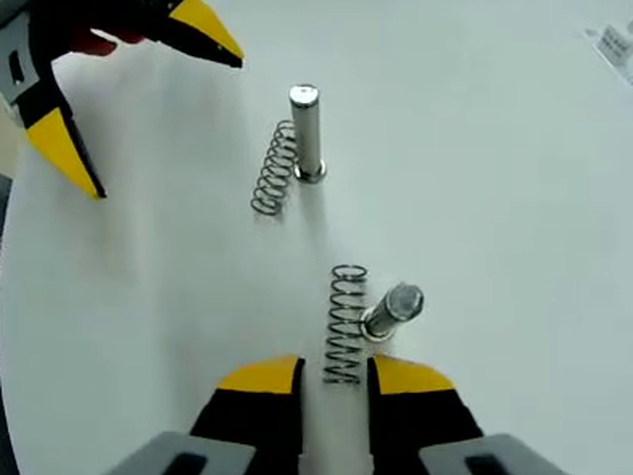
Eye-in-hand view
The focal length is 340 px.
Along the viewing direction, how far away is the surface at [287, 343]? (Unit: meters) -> 0.14 m
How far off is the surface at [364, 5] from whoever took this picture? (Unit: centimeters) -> 24 cm
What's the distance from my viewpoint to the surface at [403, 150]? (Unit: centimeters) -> 18 cm
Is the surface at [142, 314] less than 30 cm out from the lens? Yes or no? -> yes
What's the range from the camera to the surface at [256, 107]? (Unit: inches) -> 8 in
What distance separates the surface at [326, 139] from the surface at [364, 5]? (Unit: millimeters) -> 157 mm
